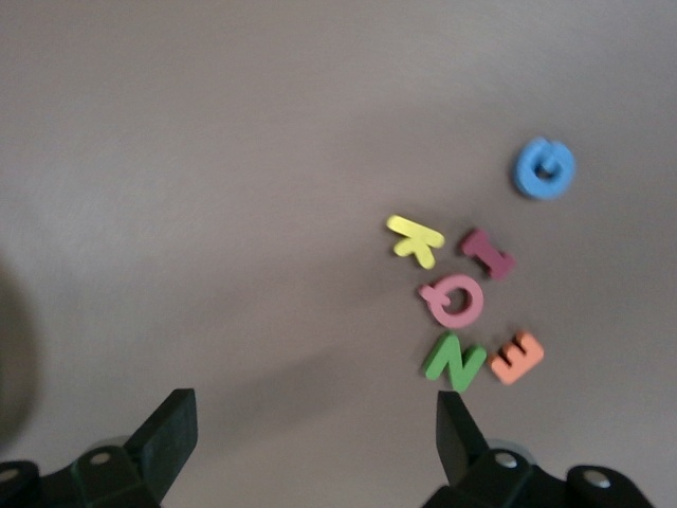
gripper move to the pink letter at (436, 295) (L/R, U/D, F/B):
0.07 m to the right / 0.03 m up / 0.08 m forward.
